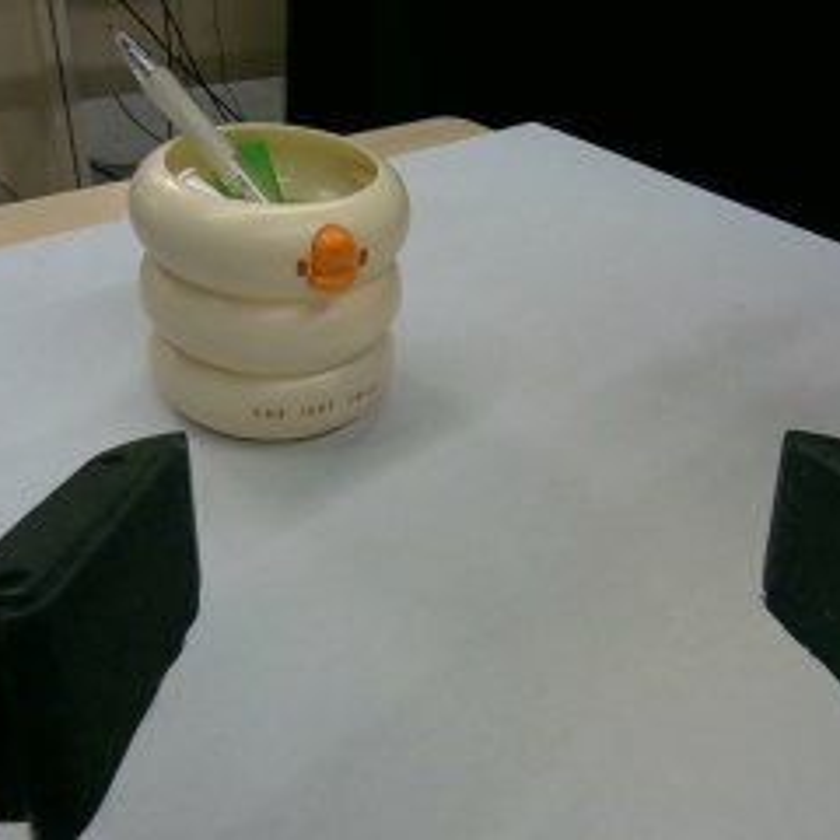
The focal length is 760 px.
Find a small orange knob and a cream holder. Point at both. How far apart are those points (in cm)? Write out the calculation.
Small orange knob: at (330, 260), depth ≈ 24.9 cm
Cream holder: at (267, 278), depth ≈ 25.1 cm
Gap in the image plane ≈ 2.2 cm
Depth gap = 25.1 - 24.9 = 0.2 cm
Straight-line distance = sqrt(gap in the image plane^2 + depth gap^2) = sqrt(2.2^2 + 0.2^2) = 2.2 cm
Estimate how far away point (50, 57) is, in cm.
152.7
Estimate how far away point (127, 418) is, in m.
0.306
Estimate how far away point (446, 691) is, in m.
0.226
